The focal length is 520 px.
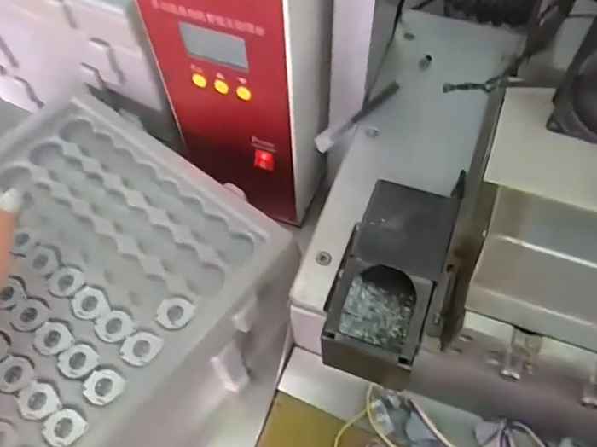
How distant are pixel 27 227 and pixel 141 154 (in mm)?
115

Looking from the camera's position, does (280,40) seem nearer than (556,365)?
No

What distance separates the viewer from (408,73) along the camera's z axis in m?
0.473

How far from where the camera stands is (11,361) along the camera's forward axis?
390mm

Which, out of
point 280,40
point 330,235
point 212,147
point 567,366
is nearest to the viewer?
point 567,366

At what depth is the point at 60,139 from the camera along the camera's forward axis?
508 mm

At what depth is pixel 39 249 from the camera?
1.447 feet

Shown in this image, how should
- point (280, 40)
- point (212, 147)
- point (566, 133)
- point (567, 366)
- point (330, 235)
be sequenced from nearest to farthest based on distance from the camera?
point (567, 366)
point (566, 133)
point (280, 40)
point (330, 235)
point (212, 147)

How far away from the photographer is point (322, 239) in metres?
0.392

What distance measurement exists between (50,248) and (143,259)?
0.082 m

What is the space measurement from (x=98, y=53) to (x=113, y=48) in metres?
0.019

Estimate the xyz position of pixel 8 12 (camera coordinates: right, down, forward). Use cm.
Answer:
(-30.6, -22.3, 55.2)

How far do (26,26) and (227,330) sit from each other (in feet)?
1.357

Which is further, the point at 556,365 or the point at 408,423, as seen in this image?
the point at 408,423

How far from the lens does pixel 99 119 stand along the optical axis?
514 millimetres

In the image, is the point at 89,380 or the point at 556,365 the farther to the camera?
the point at 89,380

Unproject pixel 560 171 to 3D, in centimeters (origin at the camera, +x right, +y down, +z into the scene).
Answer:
(16.8, -3.4, 33.4)

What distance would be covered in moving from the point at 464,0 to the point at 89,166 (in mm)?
435

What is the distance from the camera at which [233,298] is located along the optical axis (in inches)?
15.87

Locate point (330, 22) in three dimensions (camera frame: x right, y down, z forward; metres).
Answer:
(0.024, -0.151, 0.391)

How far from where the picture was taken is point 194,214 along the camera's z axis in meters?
0.462

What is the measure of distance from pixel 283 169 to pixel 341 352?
0.712 ft

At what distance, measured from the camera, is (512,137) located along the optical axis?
35.3 cm
